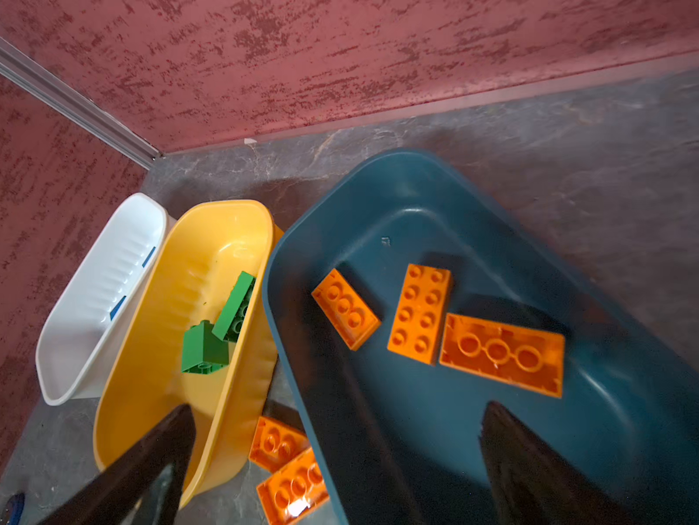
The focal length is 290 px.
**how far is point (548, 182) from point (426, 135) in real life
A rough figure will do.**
Just about 12 centimeters.

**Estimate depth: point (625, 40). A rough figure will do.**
Its depth is about 24 centimeters.

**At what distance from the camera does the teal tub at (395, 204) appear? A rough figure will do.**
It's about 26 centimeters away.

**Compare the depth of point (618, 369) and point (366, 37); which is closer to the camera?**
Point (618, 369) is in front.

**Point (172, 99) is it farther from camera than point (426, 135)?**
yes

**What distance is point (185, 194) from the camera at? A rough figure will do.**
Close to 47 centimeters.

